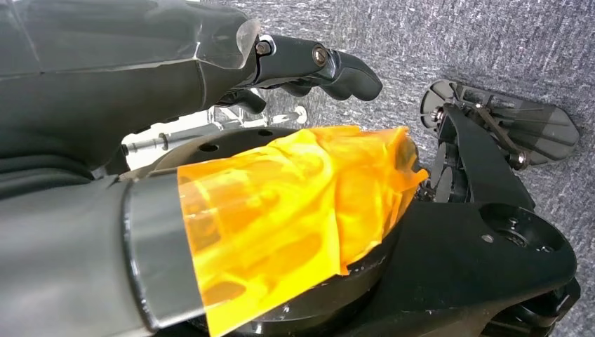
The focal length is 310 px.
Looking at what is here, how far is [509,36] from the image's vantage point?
1.969 ft

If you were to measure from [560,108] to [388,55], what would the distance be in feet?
1.33

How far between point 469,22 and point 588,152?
34.4 cm

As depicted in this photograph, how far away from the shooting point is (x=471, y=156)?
0.35 meters

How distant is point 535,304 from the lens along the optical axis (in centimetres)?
19.2

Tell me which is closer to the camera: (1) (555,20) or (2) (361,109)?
(1) (555,20)

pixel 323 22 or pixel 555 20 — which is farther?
pixel 323 22

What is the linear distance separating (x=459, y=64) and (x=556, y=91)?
19.2 centimetres

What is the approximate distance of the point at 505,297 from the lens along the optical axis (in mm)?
158

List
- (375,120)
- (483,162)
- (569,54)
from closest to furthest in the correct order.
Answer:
(483,162)
(569,54)
(375,120)

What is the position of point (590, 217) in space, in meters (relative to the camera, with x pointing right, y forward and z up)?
(0.563, 0.578, -0.091)

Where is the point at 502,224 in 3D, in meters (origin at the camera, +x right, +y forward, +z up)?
(0.162, 0.239, -0.042)

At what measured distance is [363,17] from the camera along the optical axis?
0.83 metres

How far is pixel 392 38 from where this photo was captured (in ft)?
2.60

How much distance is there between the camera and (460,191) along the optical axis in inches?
12.13

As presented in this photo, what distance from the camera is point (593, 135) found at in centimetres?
54.2

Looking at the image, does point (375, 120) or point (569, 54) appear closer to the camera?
point (569, 54)

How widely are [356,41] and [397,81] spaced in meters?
0.17

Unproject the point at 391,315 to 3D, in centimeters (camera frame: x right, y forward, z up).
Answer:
(4.2, 13.6, -6.5)

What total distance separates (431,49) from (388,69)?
12.7 centimetres

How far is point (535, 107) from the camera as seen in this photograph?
573 mm

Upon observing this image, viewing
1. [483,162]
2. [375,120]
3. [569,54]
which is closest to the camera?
[483,162]

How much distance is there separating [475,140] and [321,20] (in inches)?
27.61
